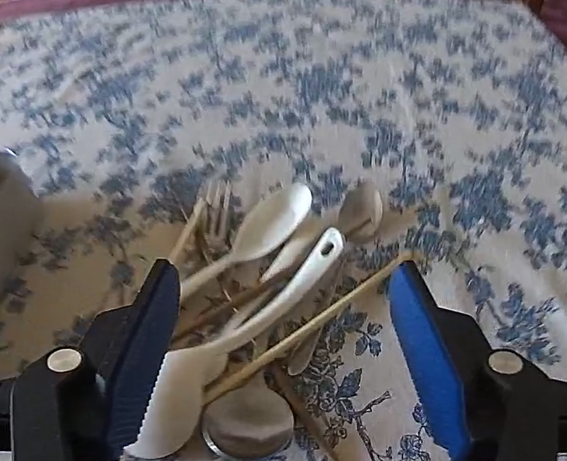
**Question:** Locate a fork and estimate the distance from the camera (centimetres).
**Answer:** x=213, y=215, 33 centimetres

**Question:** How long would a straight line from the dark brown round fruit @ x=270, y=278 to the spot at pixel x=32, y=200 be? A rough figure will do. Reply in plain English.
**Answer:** This image doesn't seem to have a dark brown round fruit in it.

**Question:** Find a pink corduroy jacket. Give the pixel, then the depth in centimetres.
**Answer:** This image doesn't seem to have a pink corduroy jacket in it.

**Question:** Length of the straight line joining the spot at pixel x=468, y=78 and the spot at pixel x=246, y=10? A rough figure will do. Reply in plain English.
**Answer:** Approximately 35 centimetres.

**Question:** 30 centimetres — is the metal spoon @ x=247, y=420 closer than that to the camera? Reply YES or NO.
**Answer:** YES

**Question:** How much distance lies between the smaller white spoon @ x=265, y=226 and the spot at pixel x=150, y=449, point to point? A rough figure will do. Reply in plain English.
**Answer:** Approximately 16 centimetres.

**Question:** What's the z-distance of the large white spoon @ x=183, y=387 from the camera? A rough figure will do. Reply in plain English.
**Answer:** The large white spoon @ x=183, y=387 sits about 22 centimetres away.

